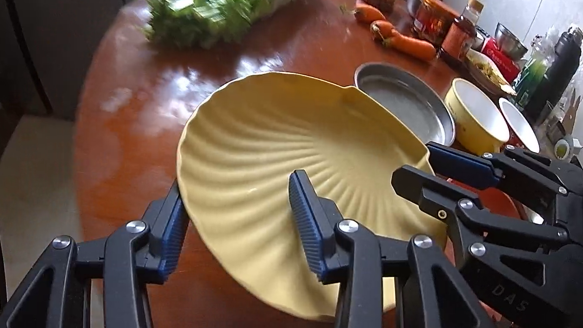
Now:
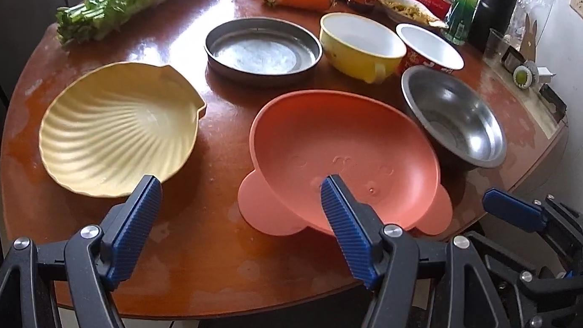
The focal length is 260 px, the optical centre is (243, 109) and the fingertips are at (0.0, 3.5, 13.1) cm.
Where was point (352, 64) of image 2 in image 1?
[478, 143]
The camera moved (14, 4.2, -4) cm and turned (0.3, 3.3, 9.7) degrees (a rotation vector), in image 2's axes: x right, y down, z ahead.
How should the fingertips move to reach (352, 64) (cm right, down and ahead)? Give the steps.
Same point in image 1: (478, 143)
Lens distortion: too large to triangulate
Depth by eye ≈ 26.2 cm
Right of the camera ≈ 11.8 cm
Down from the camera ≈ -4.9 cm
Offset = (right, down, depth) − fingertips = (11.8, -4.9, 26.2) − (0.0, 3.5, 13.1) = (11.8, -8.4, 13.1) cm
Would the fingertips close on that exact spot? no
